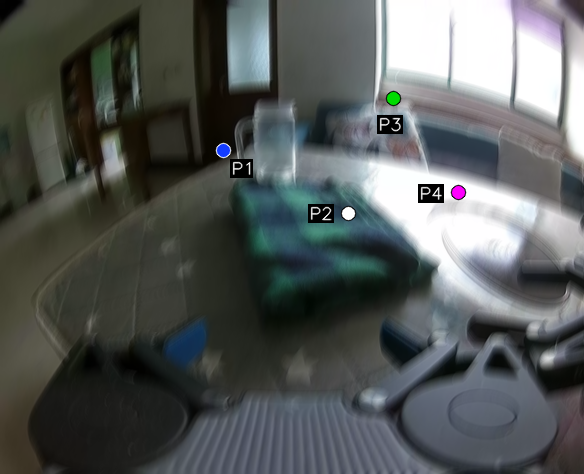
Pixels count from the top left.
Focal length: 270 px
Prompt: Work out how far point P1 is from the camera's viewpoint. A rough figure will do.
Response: approx. 2.6 m

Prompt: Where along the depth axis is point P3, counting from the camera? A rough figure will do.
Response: approx. 1.9 m

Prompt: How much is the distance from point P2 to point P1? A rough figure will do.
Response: approx. 2.6 m

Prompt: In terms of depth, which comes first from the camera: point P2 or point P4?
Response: point P2

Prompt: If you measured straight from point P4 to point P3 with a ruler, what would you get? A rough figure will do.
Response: approx. 2.0 m

